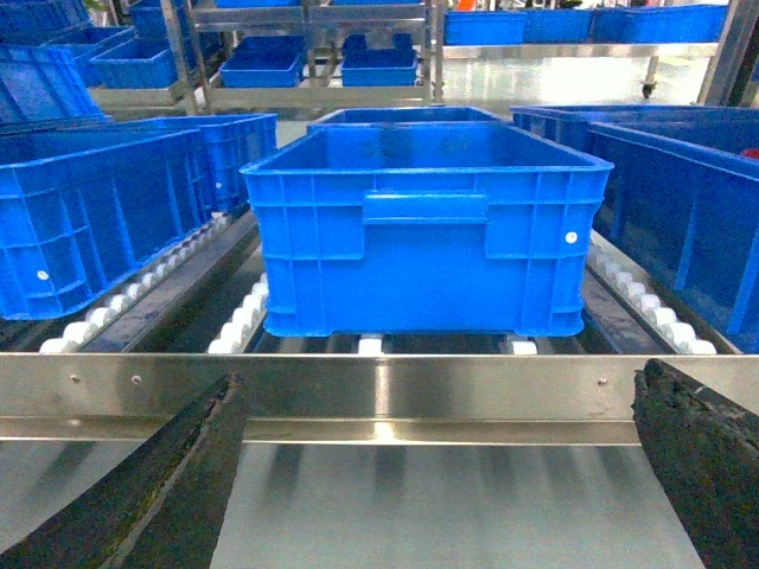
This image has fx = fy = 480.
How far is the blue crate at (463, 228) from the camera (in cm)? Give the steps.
Physical span ≈ 28.8 cm
Opposite edges: (261, 230), (590, 228)
Span in pixels = sqrt((590 - 261)^2 + (230 - 228)^2) = 329 px
Distance = focal length * physical span / span in pixels = 480 * 28.8 / 329 = 42.0 cm
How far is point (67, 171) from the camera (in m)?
0.50
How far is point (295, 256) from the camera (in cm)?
43.0
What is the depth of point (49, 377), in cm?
41.5
